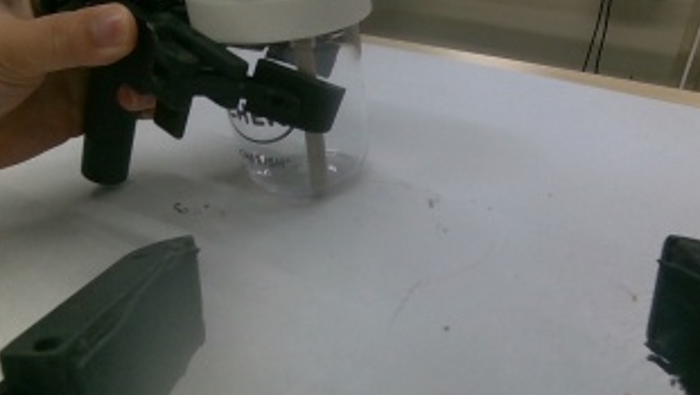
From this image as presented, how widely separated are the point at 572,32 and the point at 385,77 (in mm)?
1177

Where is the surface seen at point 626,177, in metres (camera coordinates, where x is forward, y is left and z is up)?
(0.264, -0.154, 0.011)

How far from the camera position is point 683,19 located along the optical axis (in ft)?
3.980

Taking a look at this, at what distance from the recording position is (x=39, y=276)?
0.221 m

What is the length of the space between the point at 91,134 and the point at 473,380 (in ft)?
0.724

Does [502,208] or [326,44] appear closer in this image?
[326,44]

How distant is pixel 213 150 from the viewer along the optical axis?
321mm

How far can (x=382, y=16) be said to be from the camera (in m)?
1.687

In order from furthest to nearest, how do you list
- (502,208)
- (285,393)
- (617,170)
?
(617,170) → (502,208) → (285,393)

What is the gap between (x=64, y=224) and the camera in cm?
25.6

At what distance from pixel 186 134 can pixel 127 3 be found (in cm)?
14.5

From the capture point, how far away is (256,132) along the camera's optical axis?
246 millimetres

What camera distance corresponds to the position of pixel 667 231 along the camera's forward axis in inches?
8.64

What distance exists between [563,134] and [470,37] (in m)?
1.335

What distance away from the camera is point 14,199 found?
0.920ft

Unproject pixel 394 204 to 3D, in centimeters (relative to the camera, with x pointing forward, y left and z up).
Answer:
(25.4, -2.3, -0.4)
